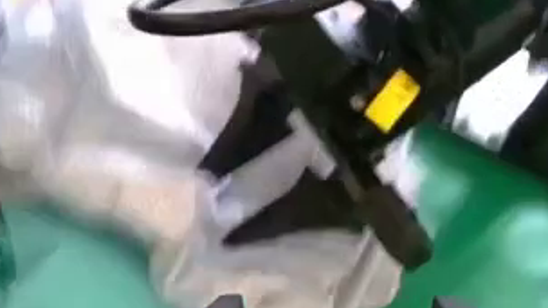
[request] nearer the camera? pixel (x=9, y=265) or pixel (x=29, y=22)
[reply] Pixel (x=9, y=265)
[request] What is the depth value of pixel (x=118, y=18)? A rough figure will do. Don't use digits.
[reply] Three hundred eighty-four millimetres
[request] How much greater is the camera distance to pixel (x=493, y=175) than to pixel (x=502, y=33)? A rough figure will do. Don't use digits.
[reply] Two hundred forty-nine millimetres
